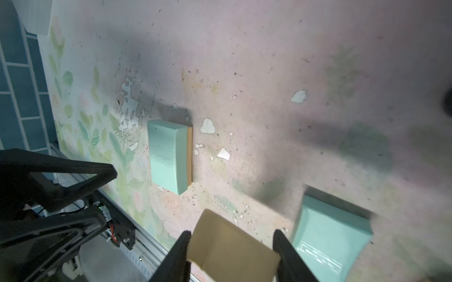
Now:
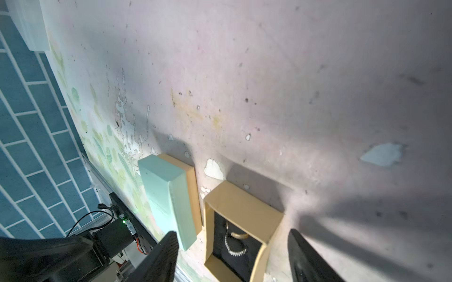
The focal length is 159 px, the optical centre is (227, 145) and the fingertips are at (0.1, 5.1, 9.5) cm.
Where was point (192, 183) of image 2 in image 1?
[189, 140]
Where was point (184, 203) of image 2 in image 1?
[183, 152]
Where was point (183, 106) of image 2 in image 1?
[190, 80]
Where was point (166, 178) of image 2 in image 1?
[174, 127]
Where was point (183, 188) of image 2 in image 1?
[184, 140]
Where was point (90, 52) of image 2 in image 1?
[105, 40]
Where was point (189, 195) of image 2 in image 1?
[187, 150]
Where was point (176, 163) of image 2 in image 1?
[178, 124]
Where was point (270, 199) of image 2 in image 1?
[246, 138]
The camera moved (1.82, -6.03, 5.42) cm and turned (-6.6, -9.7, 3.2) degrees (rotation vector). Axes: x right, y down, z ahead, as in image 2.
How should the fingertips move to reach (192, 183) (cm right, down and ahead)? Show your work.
In image 1: (189, 140)
Lens distortion: small
Corrected for the turn = (189, 140) rotated by (6.6, 9.7, -3.2) degrees = (216, 123)
Parallax in y = 123 - 183 = -60 px
Pixels from centre = 123 - 145 = -22 px
Depth = (focal length * move down - pixels from centre * move ahead) / parallax = (159 * (-6.03) - (-22) * 5.42) / (-60) = (-958.77 - (-119.24)) / (-60) = -839.53 / (-60) = 14.0 cm
Right of the camera ~ -3.1 cm
Down from the camera ~ 3.1 cm
Offset = (right, down, depth) - fingertips = (-3.1, 3.1, 14.0) - (0.1, 5.1, 9.5) = (-3.2, -2.0, 4.5) cm
Between the fingers? no
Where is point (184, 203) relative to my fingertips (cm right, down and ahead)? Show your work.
In image 1: (183, 152)
Lens distortion: small
Corrected for the turn = (183, 152) rotated by (6.6, 9.7, -3.2) degrees = (211, 135)
Parallax in y = 135 - 203 = -68 px
Pixels from centre = 135 - 145 = -10 px
Depth = (focal length * move down - pixels from centre * move ahead) / parallax = (159 * (-6.03) - (-10) * 5.42) / (-68) = (-958.77 - (-54.2)) / (-68) = -904.57 / (-68) = 13.3 cm
Right of the camera ~ -3.7 cm
Down from the camera ~ 4.5 cm
Offset = (right, down, depth) - fingertips = (-3.7, 4.5, 13.3) - (0.1, 5.1, 9.5) = (-3.8, -0.6, 3.8) cm
Between the fingers? no
